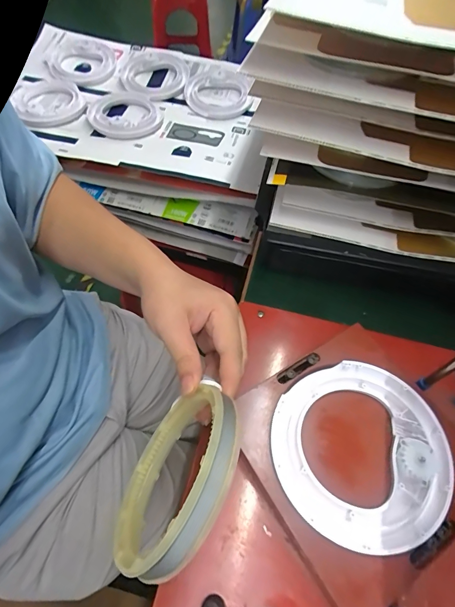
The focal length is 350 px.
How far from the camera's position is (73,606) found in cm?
62.5

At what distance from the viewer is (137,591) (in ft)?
2.309

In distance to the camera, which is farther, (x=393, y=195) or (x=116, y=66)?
(x=116, y=66)

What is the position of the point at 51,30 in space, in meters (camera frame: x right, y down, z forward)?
(-0.374, -0.578, 0.736)

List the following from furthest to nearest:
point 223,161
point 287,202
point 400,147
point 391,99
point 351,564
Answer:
point 223,161 > point 287,202 > point 400,147 > point 391,99 > point 351,564

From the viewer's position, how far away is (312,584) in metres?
0.249

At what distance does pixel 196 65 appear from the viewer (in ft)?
2.355

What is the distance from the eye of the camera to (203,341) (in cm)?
33.6

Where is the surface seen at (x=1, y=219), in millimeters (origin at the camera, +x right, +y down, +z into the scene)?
(-188, -70, 288)

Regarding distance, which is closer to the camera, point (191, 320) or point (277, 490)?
point (277, 490)

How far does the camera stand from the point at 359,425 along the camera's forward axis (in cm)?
28.1

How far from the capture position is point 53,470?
441mm

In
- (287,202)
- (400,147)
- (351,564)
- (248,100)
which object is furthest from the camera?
(248,100)

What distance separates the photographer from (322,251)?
383 mm

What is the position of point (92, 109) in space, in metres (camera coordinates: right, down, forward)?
(-0.241, -0.347, 0.621)

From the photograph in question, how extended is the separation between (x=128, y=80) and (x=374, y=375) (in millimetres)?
699

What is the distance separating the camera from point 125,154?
601 mm

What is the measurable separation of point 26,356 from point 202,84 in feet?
1.935

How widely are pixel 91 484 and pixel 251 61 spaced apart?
526mm

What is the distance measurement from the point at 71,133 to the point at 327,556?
680mm

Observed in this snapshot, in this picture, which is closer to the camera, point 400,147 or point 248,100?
point 400,147

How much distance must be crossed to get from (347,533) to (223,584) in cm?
9.6

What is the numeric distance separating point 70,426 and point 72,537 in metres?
0.134
